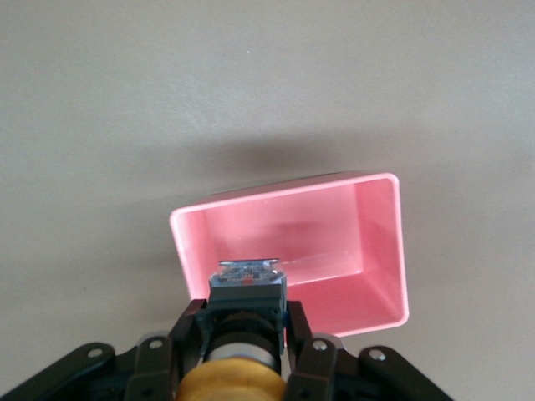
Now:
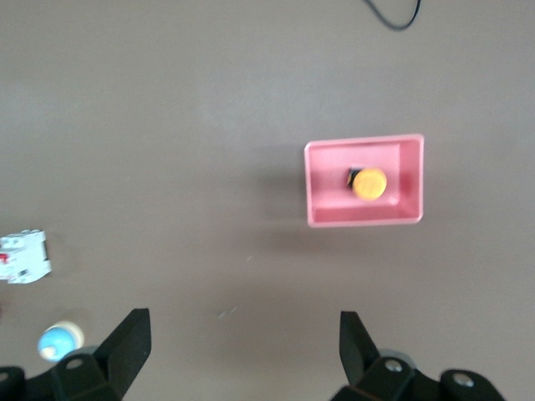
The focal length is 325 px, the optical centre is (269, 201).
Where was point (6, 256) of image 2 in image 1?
out of view
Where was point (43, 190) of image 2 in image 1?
out of view
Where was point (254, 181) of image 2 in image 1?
[113, 265]
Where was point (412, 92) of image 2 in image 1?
[366, 85]
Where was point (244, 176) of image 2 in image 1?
[93, 259]
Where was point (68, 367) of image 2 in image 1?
on the gripper
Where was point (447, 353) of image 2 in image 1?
out of view
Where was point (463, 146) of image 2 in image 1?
[456, 170]
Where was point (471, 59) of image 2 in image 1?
[459, 21]
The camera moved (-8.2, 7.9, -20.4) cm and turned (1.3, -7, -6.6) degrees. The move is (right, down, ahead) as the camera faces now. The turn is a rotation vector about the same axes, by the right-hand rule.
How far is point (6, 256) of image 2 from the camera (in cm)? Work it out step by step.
Same point in image 1: out of view, so can't triangulate
Depth by eye: about 48.0 cm
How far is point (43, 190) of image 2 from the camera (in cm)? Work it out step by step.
Same point in image 1: out of view, so can't triangulate
Depth by eye: about 52.9 cm
